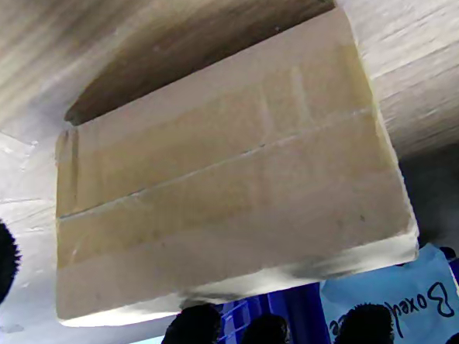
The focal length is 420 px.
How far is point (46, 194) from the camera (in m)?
0.234
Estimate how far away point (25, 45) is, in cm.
14.7
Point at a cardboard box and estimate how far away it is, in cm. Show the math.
Pixel: (233, 197)
Endpoints: (58, 231), (385, 131)
Size in the image = sqrt((385 - 58)^2 + (231 - 131)^2) = 342 px
True size: about 10.9 cm
Depth = focal length * true size / size in the image = 420 * 10.9 / 342 = 13.4 cm
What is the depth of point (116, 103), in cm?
17.7
